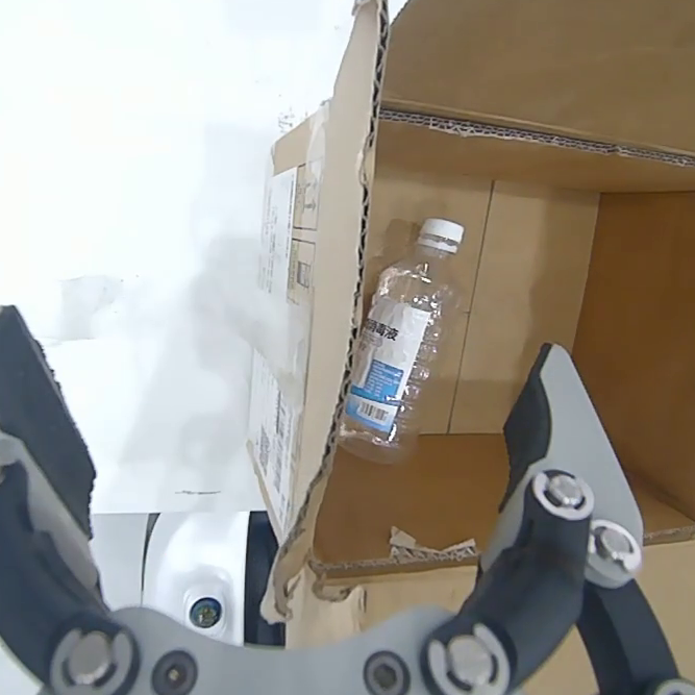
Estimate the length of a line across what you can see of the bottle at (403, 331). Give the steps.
Physical size ≈ 18.0 cm
Opposite edges: (367, 457), (436, 218)
Size in pixels = sqrt((436 - 367)^2 + (457 - 218)^2) = 249 px
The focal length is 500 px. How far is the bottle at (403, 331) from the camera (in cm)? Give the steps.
Distance from the camera = focal length * physical size / size in pixels = 500 * 18.0 / 249 = 36.1 cm
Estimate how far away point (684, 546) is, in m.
0.317
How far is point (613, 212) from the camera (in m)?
0.417
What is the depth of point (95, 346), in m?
0.367
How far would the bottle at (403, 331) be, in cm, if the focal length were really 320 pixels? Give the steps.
Distance from the camera = focal length * physical size / size in pixels = 320 * 18.0 / 249 = 23.1 cm
